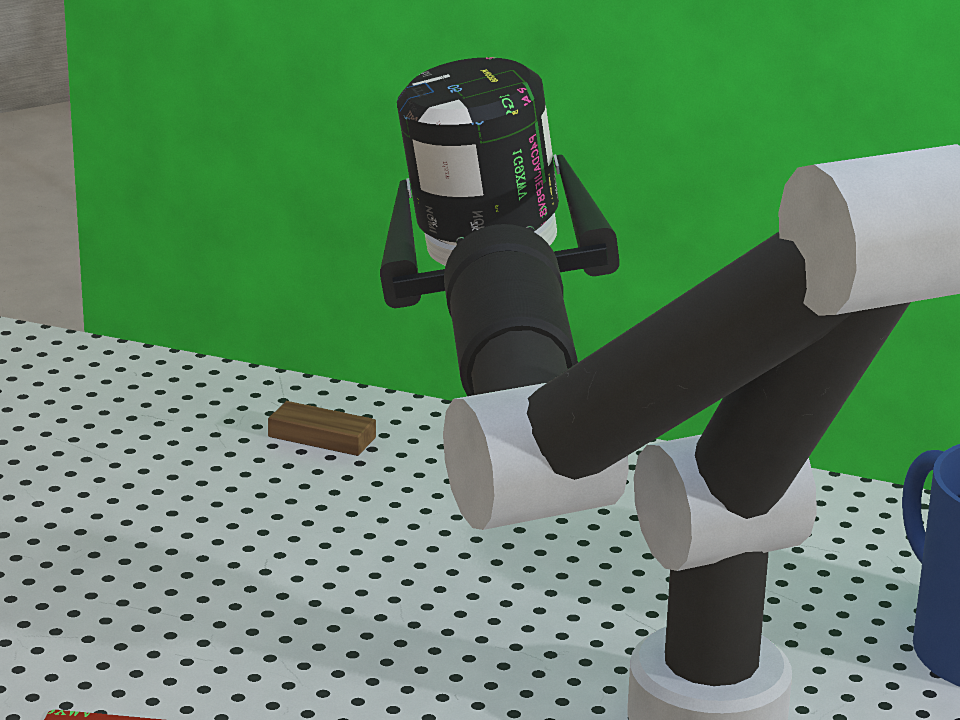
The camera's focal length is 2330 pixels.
### I need the actual distance from the jar at (478, 150) to the mug at (936, 559), not the on-screen one. Write numbers in words.
thirty-two centimetres

### Are the camera and the jar at (478, 150) separated by more than 80 centimetres? (yes/no)
yes

### Estimate the real-world distance between the block at (322, 428) and the point at (755, 677). Write numbers in words.
thirty-five centimetres

### Which would the camera see as farther away: the block at (322, 428) or the mug at (936, 559)?
the block

